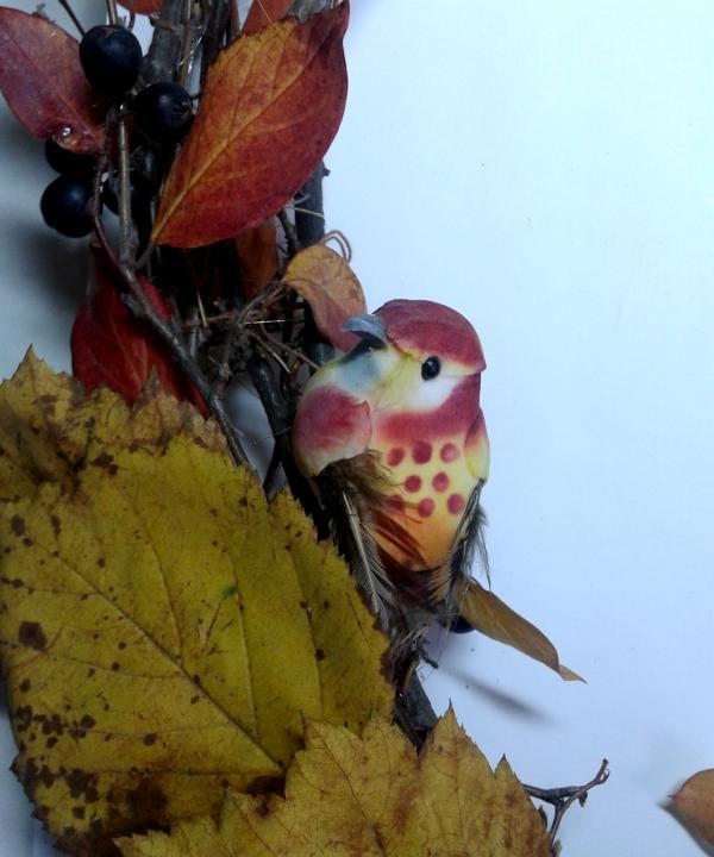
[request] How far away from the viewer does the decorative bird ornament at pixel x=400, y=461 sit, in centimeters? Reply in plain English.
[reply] From the lens, the decorative bird ornament at pixel x=400, y=461 is about 21.8 cm away.
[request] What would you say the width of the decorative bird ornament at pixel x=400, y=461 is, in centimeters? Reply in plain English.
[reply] In reality, the decorative bird ornament at pixel x=400, y=461 is 2.7 cm wide.
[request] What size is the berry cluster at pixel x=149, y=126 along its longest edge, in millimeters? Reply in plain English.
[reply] The longest measurement of the berry cluster at pixel x=149, y=126 is around 30 mm.
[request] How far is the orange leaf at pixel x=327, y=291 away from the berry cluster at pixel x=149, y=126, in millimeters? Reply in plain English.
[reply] Straight-line distance, the orange leaf at pixel x=327, y=291 to the berry cluster at pixel x=149, y=126: 38 mm.
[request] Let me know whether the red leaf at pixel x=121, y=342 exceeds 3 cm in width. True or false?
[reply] False
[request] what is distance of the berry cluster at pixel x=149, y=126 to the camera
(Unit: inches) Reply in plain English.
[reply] The z-distance from the camera to the berry cluster at pixel x=149, y=126 is 9.0 in.
